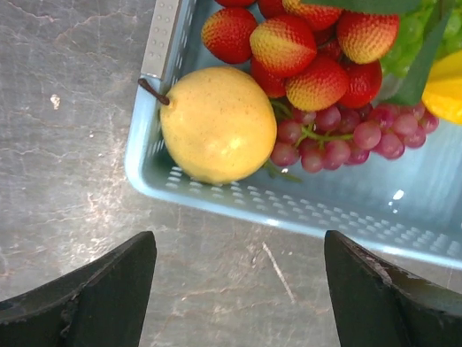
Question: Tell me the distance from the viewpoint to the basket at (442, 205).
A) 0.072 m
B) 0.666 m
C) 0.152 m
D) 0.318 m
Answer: D

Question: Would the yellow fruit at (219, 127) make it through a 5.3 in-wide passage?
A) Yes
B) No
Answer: A

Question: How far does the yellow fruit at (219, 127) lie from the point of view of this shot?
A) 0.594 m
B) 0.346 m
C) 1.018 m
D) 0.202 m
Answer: D

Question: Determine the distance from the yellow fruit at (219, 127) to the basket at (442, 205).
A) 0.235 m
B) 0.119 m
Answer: A

